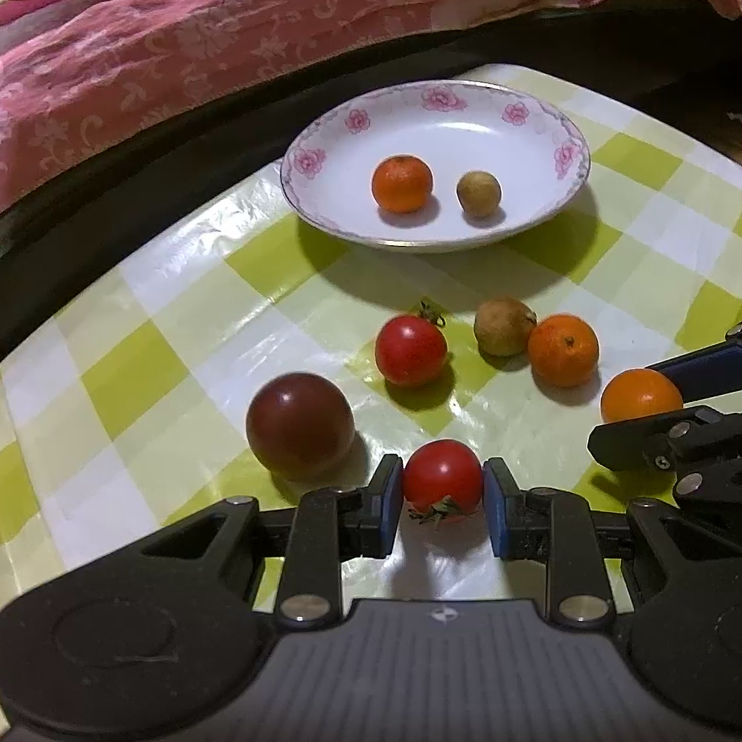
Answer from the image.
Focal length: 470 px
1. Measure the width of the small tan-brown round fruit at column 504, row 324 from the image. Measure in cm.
2.5 centimeters.
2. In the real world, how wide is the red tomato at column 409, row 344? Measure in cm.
3.0 centimeters.
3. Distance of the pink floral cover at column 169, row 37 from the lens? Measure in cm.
21.5 centimeters.
